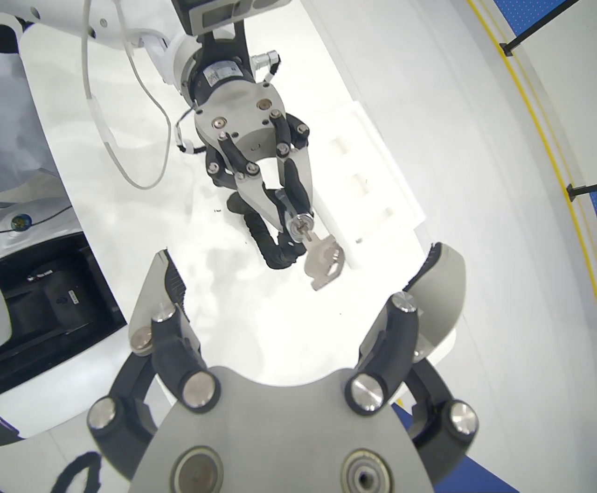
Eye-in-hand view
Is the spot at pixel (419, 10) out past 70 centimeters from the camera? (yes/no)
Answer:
yes
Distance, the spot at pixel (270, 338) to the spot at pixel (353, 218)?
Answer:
about 28.3 centimeters
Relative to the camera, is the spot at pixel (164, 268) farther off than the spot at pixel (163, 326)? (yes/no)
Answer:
yes
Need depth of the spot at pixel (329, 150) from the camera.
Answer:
about 45.0 centimeters
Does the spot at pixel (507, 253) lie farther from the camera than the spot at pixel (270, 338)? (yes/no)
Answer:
yes
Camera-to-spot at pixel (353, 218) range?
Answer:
about 45.1 centimeters
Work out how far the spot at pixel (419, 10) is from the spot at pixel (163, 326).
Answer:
about 248.8 centimeters
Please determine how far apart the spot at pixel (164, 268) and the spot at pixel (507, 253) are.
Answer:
about 211.6 centimeters
